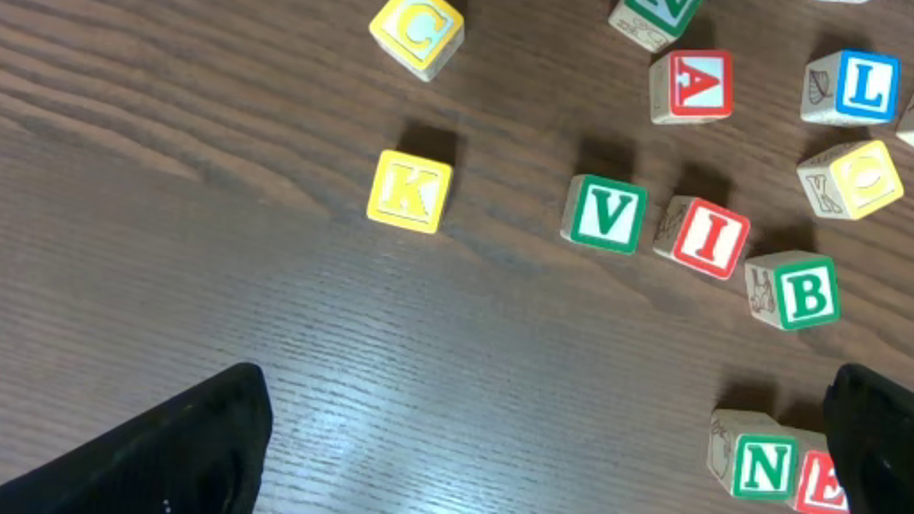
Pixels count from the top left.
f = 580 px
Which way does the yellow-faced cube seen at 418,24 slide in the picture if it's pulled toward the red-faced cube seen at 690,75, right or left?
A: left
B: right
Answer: B: right
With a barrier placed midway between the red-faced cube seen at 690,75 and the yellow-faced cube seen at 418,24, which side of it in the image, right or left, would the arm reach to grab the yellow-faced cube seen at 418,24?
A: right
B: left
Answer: B: left
